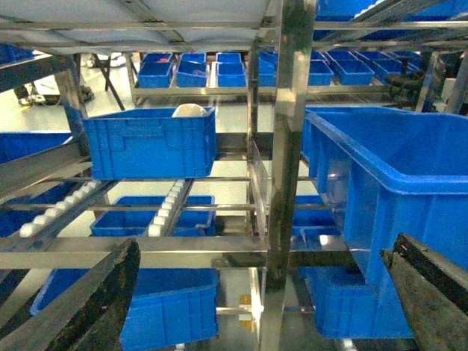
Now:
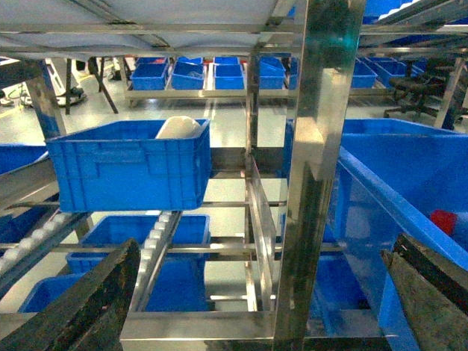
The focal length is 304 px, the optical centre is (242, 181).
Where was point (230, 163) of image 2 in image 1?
[233, 147]
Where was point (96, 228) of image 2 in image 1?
[113, 206]
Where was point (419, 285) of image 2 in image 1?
on the gripper
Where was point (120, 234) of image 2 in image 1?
[134, 213]
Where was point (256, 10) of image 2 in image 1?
[254, 10]
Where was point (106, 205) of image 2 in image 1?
[130, 174]
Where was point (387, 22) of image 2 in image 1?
[360, 20]
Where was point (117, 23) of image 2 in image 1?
[149, 21]
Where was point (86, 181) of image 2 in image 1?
[115, 153]
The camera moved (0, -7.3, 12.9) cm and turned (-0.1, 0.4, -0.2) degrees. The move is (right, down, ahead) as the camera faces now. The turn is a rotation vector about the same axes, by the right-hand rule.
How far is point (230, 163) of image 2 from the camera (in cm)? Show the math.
In image 1: (233, 147)
Lens distortion: small
Corrected for the turn = (233, 147) rotated by (0.1, -0.4, 0.2) degrees = (231, 146)
Shift in y = 146 - 163 = -17 px
Pixels from centre = 146 - 181 = -35 px
Depth = (focal length * move down - pixels from centre * move ahead) / shift = (304 * (-7.3) - (-35) * 12.9) / (-17) = (-2219.2 - (-451.5)) / (-17) = -1767.7 / (-17) = 104.0 cm
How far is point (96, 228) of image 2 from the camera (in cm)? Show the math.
In image 1: (113, 206)
Lens distortion: small
Corrected for the turn = (113, 206) rotated by (0.1, -0.4, 0.2) degrees = (110, 205)
Shift in y = 205 - 228 = -23 px
Pixels from centre = 205 - 181 = 24 px
Depth = (focal length * move down - pixels from centre * move ahead) / shift = (304 * (-7.3) - 24 * 12.9) / (-23) = (-2219.2 - 309.6) / (-23) = -2528.8 / (-23) = 109.9 cm
